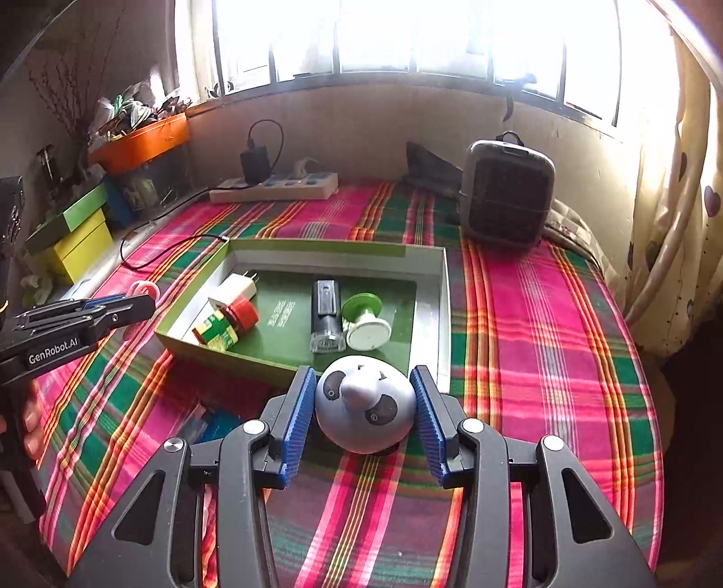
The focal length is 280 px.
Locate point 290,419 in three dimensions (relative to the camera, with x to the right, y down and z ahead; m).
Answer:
(-0.023, 0.038, 0.084)

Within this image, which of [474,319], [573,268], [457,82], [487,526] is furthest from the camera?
[457,82]

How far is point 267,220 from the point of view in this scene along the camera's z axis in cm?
39.8

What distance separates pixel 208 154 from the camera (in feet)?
1.748

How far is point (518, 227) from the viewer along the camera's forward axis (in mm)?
296

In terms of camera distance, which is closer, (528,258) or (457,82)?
(528,258)

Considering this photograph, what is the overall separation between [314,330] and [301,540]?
0.503 ft

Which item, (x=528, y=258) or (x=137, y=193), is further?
(x=137, y=193)

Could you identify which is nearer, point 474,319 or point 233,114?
point 474,319

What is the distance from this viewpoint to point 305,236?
0.352 meters

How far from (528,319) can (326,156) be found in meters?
0.466

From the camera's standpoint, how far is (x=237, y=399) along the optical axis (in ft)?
0.631

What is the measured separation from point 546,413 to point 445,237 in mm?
251

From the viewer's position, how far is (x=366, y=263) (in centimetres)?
28.2

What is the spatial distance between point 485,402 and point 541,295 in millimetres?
161

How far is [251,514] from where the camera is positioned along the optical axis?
0.147 feet

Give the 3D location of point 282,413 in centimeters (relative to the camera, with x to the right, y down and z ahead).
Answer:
(-2.6, 3.7, 8.6)

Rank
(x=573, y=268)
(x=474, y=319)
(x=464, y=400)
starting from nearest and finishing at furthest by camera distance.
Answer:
(x=464, y=400), (x=474, y=319), (x=573, y=268)

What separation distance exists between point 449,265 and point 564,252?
0.206m

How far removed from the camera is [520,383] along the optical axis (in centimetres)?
19.1

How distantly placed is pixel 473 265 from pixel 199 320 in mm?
305

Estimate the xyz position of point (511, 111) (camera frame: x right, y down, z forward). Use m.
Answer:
(0.260, -0.328, 0.339)

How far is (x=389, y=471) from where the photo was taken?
0.504 ft
